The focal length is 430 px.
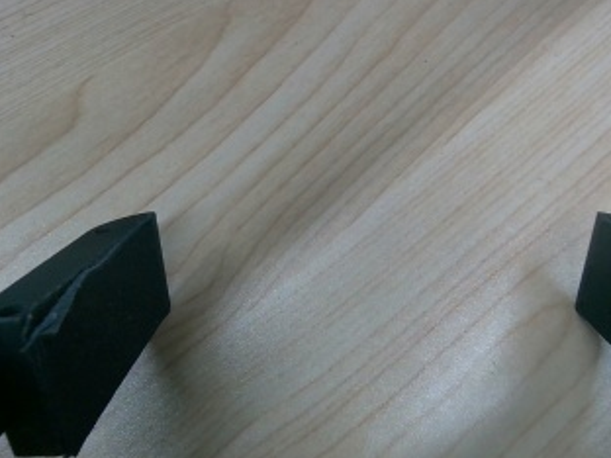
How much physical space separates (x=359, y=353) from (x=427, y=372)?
0.64 inches

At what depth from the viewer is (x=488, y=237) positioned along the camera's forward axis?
0.354 feet

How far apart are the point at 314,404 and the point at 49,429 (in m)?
0.051

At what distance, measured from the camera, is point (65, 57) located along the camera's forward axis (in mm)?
142

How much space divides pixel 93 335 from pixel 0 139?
9.4 centimetres

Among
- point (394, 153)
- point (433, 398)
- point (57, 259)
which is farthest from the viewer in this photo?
point (394, 153)

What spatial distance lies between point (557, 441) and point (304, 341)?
2.34 inches

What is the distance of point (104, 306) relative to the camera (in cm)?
7.0

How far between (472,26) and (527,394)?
11.6cm

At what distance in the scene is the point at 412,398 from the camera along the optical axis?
0.093m

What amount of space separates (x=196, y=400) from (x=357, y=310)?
0.136ft

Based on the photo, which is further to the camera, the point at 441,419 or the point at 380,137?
the point at 380,137

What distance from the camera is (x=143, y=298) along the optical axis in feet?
0.266

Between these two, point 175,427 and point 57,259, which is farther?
point 175,427

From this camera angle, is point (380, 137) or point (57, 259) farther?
point (380, 137)

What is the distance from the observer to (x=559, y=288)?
0.101 metres

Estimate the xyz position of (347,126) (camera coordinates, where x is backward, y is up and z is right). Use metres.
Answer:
(-0.125, 0.030, 0.013)

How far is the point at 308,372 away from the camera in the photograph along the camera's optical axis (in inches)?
3.83

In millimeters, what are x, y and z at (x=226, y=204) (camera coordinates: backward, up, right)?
(-116, 7, -21)

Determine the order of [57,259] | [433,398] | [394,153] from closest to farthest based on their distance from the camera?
[57,259]
[433,398]
[394,153]

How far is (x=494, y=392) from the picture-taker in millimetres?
93

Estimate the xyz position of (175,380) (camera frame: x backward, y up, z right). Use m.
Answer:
(-0.099, -0.034, -0.029)

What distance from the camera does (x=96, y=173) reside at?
123 mm
